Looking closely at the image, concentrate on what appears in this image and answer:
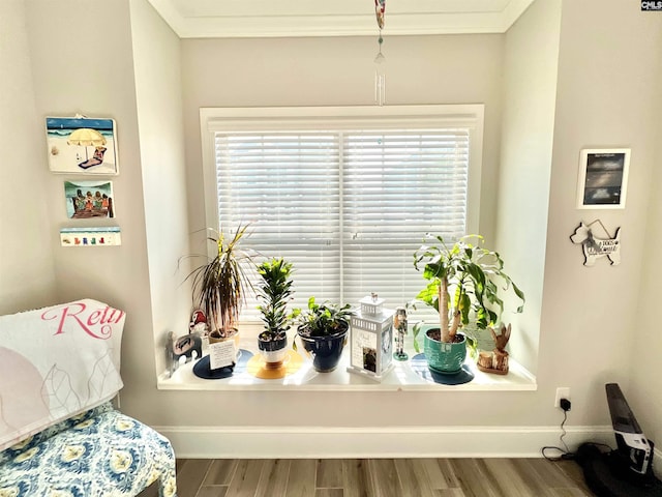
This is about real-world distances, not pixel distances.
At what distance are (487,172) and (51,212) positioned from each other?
248 cm

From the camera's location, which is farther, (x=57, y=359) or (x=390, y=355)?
(x=390, y=355)

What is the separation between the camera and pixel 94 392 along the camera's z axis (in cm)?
138

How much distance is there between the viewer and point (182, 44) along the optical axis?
77.8 inches

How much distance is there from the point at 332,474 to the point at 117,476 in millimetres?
999

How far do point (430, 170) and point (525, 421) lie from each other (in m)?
1.57

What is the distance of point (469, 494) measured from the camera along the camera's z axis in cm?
156

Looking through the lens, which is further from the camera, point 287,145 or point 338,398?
point 287,145

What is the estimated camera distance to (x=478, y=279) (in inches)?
65.2

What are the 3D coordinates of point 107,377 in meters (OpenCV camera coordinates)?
(-1.00, 0.57, 1.42)

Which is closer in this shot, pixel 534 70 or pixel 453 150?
pixel 534 70

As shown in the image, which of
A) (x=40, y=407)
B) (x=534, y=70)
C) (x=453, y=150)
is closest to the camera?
(x=40, y=407)

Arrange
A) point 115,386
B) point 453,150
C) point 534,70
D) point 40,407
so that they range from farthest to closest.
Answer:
1. point 453,150
2. point 534,70
3. point 115,386
4. point 40,407

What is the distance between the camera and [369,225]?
216 centimetres

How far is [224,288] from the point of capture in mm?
1816

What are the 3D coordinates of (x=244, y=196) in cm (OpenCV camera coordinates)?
(-58, -35, 215)

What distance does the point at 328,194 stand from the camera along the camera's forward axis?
7.05ft

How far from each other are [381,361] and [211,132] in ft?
5.76

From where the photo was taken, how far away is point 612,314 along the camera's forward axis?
1.68 meters

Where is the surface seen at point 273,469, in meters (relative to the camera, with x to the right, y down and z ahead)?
(-0.31, 1.19, 1.72)

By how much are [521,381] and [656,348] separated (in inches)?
25.1

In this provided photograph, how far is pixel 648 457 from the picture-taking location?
1.48m

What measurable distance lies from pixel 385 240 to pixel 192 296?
136cm
